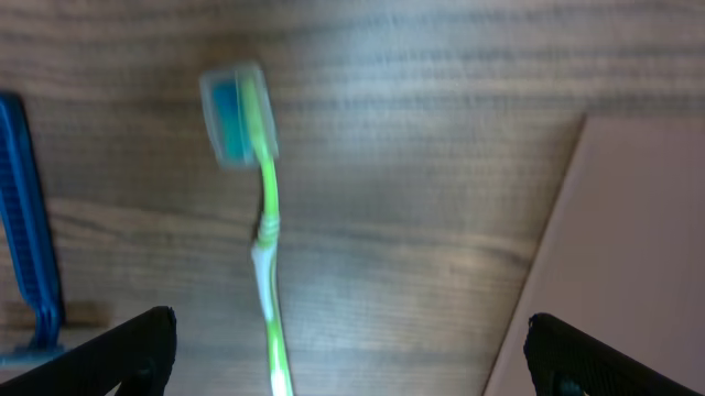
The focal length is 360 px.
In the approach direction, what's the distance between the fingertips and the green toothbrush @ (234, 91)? 67 mm
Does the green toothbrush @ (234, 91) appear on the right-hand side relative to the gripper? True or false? false
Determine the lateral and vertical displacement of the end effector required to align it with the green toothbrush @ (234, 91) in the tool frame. left 44 mm, up 49 mm
